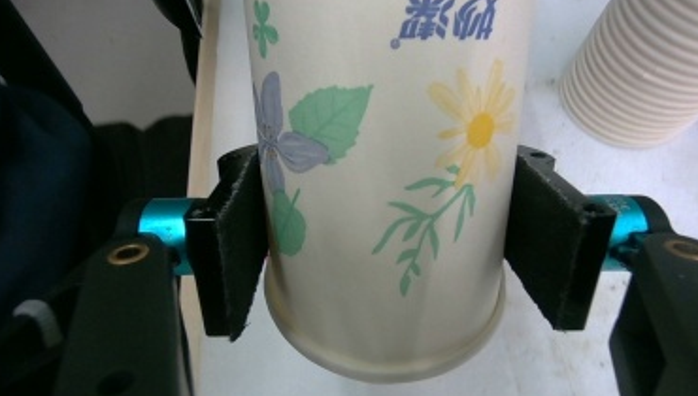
The ribbed cream cup at pixel <661, 55> or point <327, 102>, which one's closer?
point <327, 102>
Guess how far point <283, 27> is from the lens.
7.2 centimeters
How far do you reckon the ribbed cream cup at pixel <661, 55> is from point <583, 68>?
4.2 centimeters
